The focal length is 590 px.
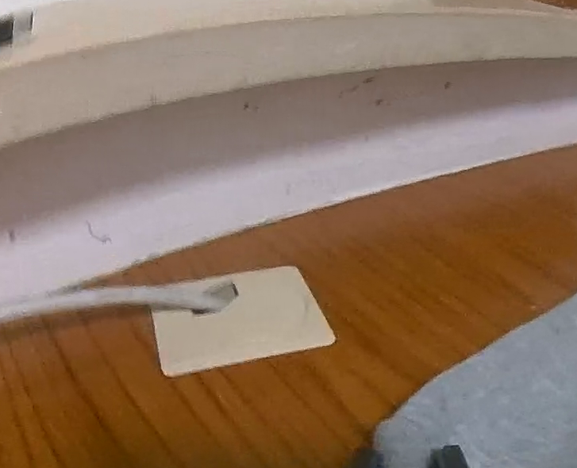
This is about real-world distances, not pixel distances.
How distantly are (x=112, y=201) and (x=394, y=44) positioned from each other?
141 millimetres

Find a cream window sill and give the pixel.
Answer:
[237, 46]

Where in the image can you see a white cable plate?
[246,320]

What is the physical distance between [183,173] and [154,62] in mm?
80

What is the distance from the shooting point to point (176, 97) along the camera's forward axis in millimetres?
210

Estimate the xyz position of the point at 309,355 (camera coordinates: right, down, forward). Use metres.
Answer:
(0.007, 0.046, 0.222)

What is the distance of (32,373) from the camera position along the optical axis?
0.698ft

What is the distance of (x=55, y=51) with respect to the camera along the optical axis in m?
0.18

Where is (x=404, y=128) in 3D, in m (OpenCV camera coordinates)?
(0.065, -0.062, 0.334)

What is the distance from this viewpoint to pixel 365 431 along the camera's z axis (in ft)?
0.62

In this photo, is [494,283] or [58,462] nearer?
[58,462]

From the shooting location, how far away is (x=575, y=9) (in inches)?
13.69

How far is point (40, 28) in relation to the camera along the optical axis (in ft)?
0.71

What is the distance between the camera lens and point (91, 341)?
22.9 cm

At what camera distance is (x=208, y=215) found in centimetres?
28.8

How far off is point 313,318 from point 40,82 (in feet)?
0.46

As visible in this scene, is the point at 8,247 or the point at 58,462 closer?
the point at 58,462

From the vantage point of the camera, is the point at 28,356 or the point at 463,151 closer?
the point at 28,356

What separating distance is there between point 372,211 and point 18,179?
18.5cm
